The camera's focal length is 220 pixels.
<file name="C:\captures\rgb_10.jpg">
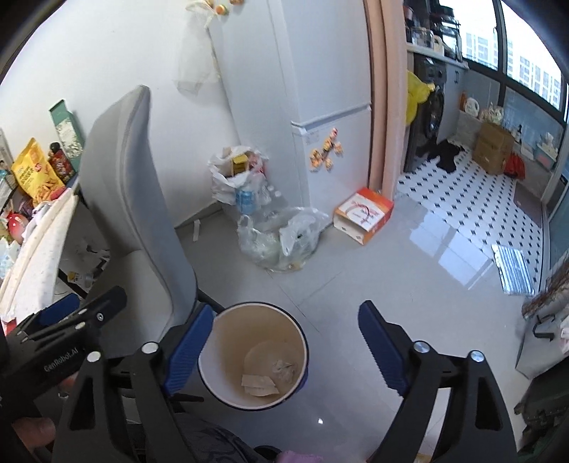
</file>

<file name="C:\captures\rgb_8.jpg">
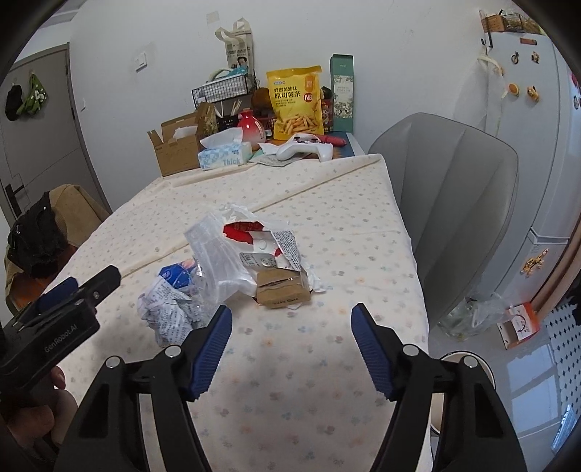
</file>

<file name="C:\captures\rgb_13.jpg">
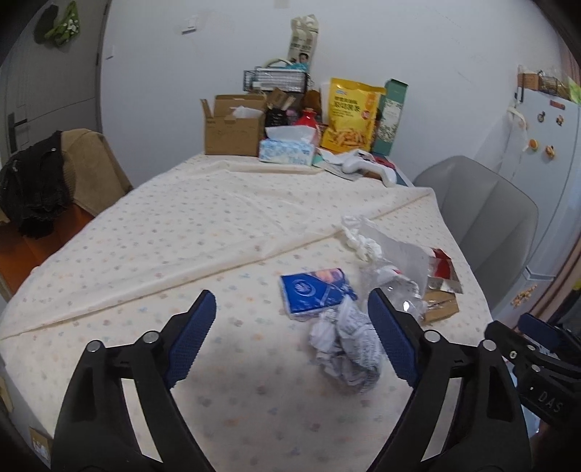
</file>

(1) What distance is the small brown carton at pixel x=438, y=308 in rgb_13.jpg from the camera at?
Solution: The z-distance from the camera to the small brown carton at pixel x=438, y=308 in rgb_13.jpg is 19.5 centimetres.
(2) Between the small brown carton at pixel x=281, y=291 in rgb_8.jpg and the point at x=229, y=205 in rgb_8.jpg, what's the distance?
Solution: Taking depth into account, the small brown carton at pixel x=281, y=291 in rgb_8.jpg and the point at x=229, y=205 in rgb_8.jpg are 16.3 centimetres apart.
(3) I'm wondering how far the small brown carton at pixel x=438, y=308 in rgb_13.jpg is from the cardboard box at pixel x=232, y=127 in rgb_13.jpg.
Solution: Taking depth into account, the cardboard box at pixel x=232, y=127 in rgb_13.jpg and the small brown carton at pixel x=438, y=308 in rgb_13.jpg are 62.1 centimetres apart.
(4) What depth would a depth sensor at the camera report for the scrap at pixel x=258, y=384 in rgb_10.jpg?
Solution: The z-distance from the camera to the scrap at pixel x=258, y=384 in rgb_10.jpg is 54.9 centimetres.
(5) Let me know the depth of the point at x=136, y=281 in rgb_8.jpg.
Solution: The point at x=136, y=281 in rgb_8.jpg sits 28.2 centimetres from the camera.
